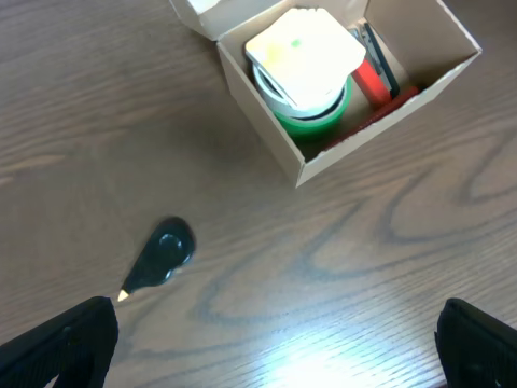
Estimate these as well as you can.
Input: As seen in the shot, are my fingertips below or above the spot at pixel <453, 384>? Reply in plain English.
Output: The fingertips appear above the spot at pixel <453, 384> in the shot.
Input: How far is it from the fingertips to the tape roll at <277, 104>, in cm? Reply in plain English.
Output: The gap is 24.6 cm.
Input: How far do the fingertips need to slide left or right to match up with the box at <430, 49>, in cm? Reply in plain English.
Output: About 15.3 cm to the right, I think.
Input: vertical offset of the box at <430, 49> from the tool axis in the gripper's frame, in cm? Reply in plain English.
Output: The gripper should go 5.1 cm up.
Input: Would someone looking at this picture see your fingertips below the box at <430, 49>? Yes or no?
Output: Yes.
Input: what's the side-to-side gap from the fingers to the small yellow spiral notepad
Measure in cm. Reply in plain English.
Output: From here, 2.9 cm to the right.
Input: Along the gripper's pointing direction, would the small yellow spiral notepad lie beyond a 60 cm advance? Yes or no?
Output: No.
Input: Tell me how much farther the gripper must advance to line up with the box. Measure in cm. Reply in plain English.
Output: 29.8 cm forward.
